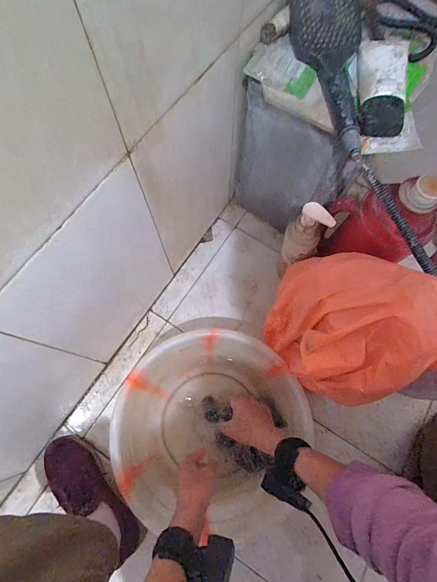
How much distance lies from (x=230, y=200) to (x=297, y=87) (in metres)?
0.344

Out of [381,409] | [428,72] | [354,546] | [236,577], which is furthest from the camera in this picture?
[381,409]

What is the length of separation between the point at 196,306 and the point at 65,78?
508 mm

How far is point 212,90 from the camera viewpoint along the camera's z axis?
1.496ft

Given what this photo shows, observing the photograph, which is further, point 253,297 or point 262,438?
point 253,297

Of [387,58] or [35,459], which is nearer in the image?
[387,58]

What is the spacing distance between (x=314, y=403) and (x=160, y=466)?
12.96 inches

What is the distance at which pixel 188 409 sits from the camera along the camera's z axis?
2.141 ft

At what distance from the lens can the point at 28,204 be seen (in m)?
0.285

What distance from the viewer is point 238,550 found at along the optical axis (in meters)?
0.578

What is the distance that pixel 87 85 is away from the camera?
0.907 ft

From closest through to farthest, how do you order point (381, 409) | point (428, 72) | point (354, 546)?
1. point (354, 546)
2. point (428, 72)
3. point (381, 409)

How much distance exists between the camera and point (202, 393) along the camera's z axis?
2.187 feet

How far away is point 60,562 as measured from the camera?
1.243 feet

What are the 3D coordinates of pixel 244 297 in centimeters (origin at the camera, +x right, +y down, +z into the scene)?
(6.1, 1.5, 72.8)

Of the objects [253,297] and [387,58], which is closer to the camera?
[387,58]

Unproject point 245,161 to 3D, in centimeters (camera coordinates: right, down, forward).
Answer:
(5.7, -27.0, 65.3)

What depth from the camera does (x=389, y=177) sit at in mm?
723

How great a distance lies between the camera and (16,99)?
0.231 meters

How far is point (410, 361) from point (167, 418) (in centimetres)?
46.5

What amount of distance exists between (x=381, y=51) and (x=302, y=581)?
89.3 cm

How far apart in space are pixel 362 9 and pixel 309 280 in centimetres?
41.1

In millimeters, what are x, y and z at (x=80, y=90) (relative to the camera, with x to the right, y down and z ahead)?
(-120, -175, 273)
